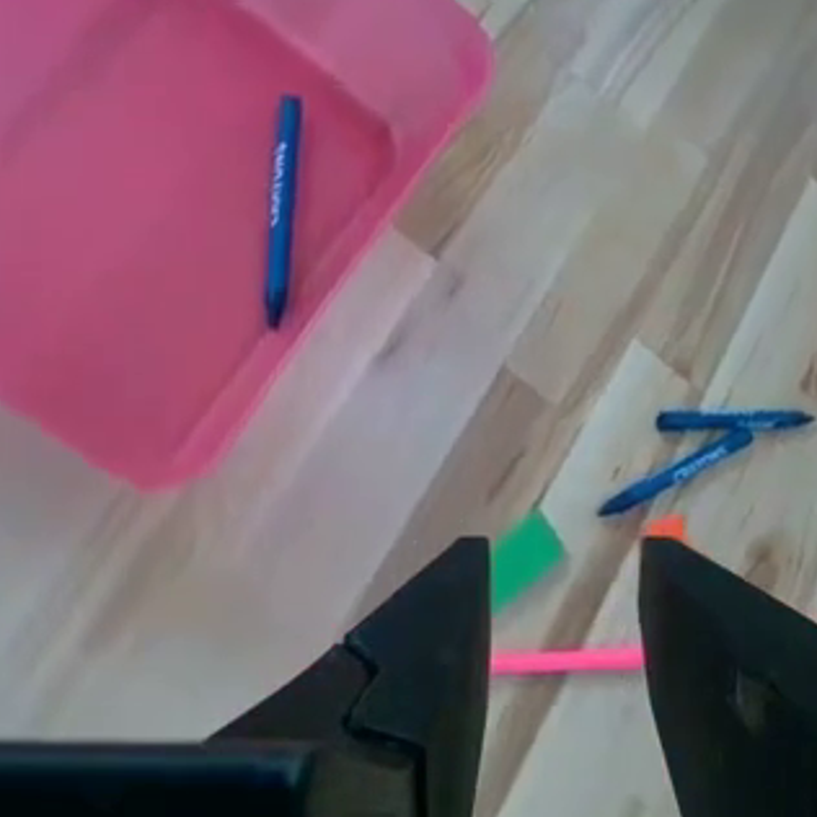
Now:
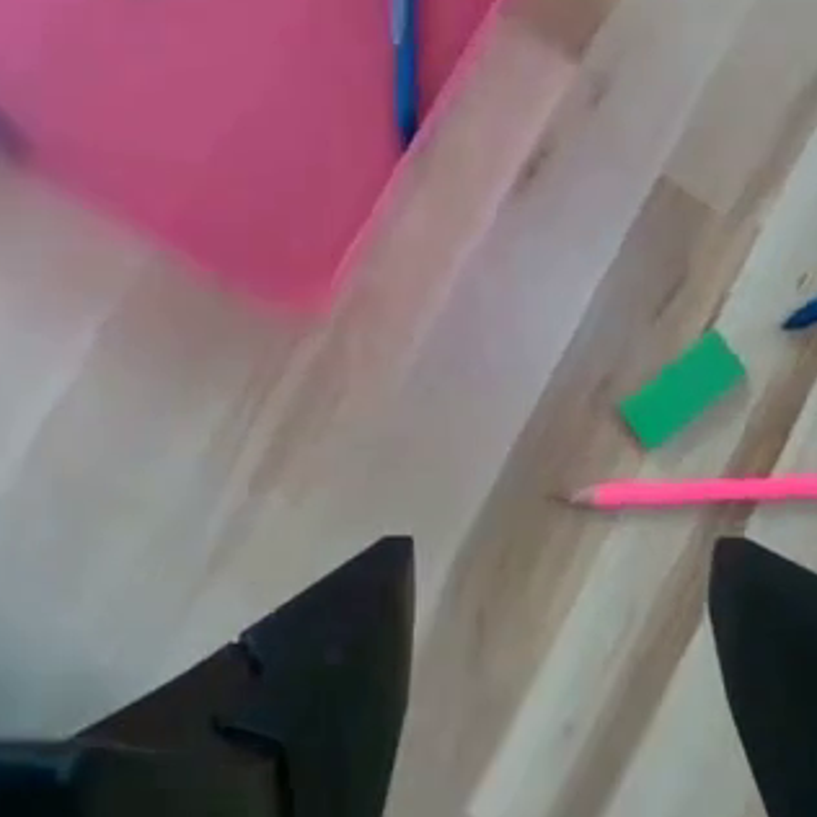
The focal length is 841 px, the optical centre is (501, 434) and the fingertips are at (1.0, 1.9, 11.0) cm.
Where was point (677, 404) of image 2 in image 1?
[504, 579]
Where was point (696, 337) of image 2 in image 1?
[524, 517]
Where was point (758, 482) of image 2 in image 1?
[572, 654]
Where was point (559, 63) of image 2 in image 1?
[421, 256]
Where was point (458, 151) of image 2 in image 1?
[323, 329]
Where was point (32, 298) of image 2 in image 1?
out of view
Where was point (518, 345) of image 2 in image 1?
[366, 512]
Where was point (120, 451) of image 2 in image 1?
out of view
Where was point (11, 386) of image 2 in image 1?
out of view
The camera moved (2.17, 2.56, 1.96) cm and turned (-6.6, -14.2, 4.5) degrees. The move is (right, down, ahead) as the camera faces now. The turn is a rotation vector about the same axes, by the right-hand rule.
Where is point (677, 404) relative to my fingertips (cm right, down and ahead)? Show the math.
In image 1: (504, 579)
Lens distortion: small
Corrected for the turn = (504, 579) rotated by (6.6, 14.2, -4.5) degrees = (724, 475)
Disparity in y = 475 - 404 = 71 px
Pixels from centre = 475 - 434 = 41 px
Depth = (focal length * move down - pixels from centre * move ahead) / disparity = (841 * 2.56 - 41 * 1.96) / 71 = (2152.96 - 80.36) / 71 = 2072.6 / 71 = 29.2 cm
Right of the camera = (x - centre x) * depth / focal length = (677 - 501) * 29.2 / 841 = 6.1 cm
Down from the camera = (y - centre y) * depth / focal length = (404 - 434) * 29.2 / 841 = -1.0 cm
Offset = (right, down, depth) - fingertips = (6.1, -1.0, 29.2) - (1.0, 1.9, 11.0) = (5.1, -2.9, 18.2) cm
If I closed now, would that point be between the fingertips? no
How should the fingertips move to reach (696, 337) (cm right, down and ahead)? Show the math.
In image 1: (524, 517)
Lens distortion: small
Corrected for the turn = (524, 517) rotated by (6.6, 14.2, -4.5) degrees = (741, 410)
Disparity in y = 410 - 337 = 73 px
Pixels from centre = 410 - 434 = -24 px
Depth = (focal length * move down - pixels from centre * move ahead) / disparity = (841 * 2.56 - (-24) * 1.96) / 73 = (2152.96 - (-47.04)) / 73 = 2200 / 73 = 30.1 cm
Right of the camera = (x - centre x) * depth / focal length = (696 - 501) * 30.1 / 841 = 7.0 cm
Down from the camera = (y - centre y) * depth / focal length = (337 - 434) * 30.1 / 841 = -3.5 cm
Offset = (right, down, depth) - fingertips = (7.0, -3.5, 30.1) - (1.0, 1.9, 11.0) = (6.0, -5.4, 19.1) cm
If I closed now, would that point be between the fingertips? no
